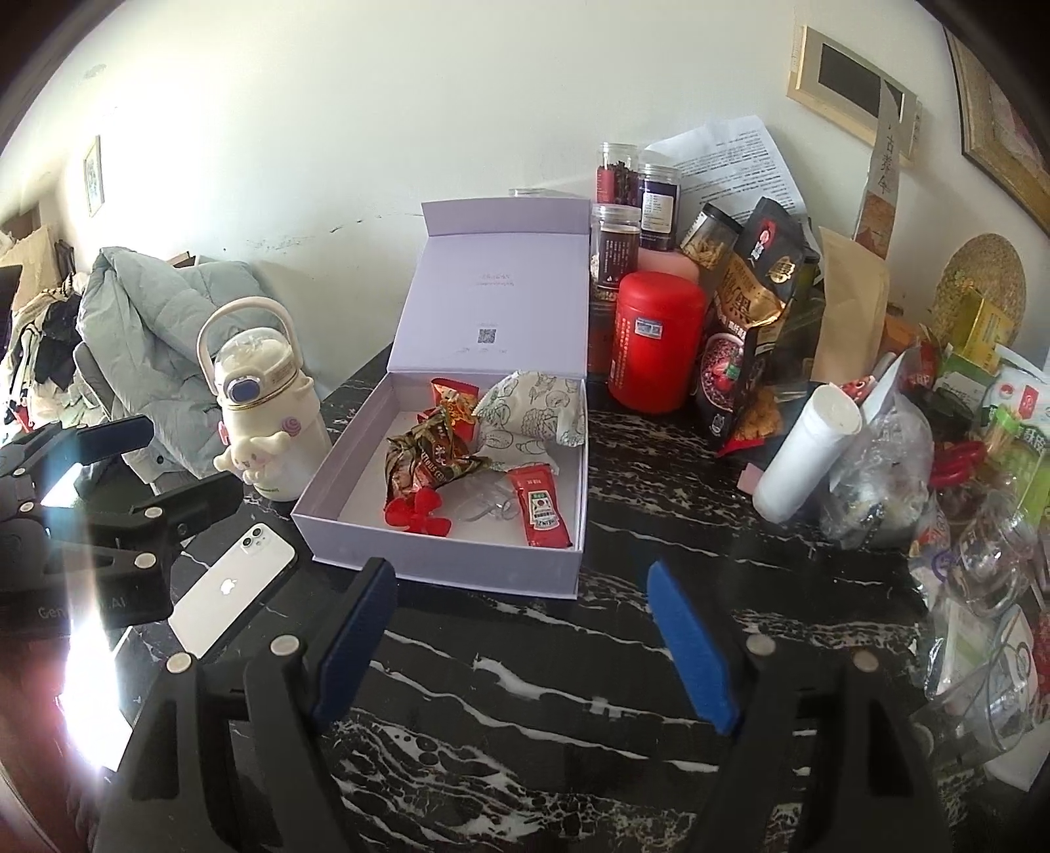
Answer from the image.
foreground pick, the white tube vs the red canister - The white tube.
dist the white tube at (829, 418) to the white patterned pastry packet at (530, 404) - 26 centimetres.
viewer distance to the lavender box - 46 centimetres.
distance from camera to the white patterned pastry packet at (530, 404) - 35 centimetres.
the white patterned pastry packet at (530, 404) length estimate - 9 centimetres.
